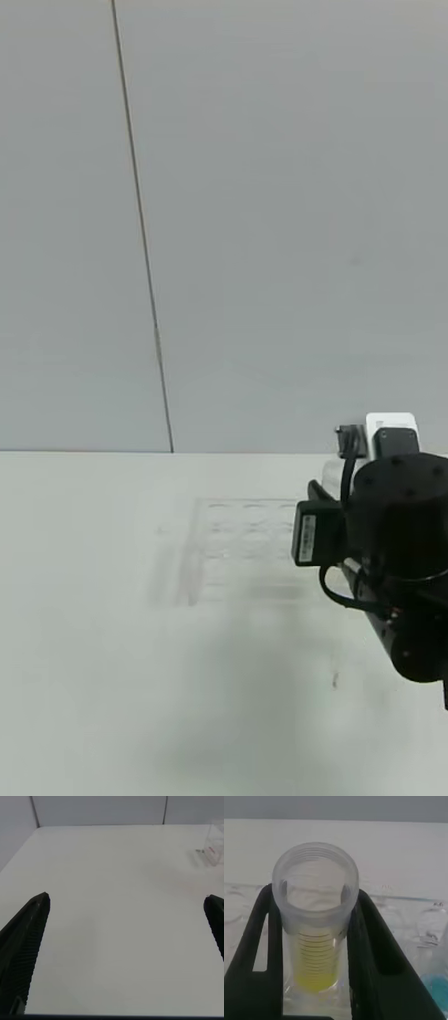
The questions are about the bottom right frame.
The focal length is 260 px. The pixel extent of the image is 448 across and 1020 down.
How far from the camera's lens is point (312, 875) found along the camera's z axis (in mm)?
123

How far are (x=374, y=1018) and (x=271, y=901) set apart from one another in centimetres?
6.4

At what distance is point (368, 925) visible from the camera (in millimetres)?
100

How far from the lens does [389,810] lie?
32.8 cm

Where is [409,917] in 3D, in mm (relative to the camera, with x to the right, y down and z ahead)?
(69, 9, 262)

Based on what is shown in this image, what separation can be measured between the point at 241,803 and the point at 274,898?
28.4 cm

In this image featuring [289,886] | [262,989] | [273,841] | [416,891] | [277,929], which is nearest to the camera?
[262,989]

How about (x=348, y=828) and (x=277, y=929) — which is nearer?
(x=277, y=929)

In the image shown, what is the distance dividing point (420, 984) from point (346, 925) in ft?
0.139

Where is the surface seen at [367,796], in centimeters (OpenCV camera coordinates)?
(3.6, -13.4, 31.5)

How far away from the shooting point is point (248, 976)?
7.4 centimetres

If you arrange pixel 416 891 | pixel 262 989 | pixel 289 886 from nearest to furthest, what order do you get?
pixel 262 989
pixel 289 886
pixel 416 891

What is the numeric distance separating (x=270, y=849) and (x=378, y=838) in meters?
0.135

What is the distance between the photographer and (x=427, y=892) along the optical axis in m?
0.278

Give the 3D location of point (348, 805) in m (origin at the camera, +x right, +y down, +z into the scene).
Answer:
(0.014, -0.128, 0.326)

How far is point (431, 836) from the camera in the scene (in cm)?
32.4

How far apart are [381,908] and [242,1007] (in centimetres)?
21.4

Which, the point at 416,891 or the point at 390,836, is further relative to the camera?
the point at 390,836

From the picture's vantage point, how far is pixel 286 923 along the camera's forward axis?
11.1cm

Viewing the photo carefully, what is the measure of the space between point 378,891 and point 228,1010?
23.1 cm

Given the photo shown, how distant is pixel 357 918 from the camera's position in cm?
10.3

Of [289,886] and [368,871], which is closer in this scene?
[289,886]

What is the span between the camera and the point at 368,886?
0.282 metres
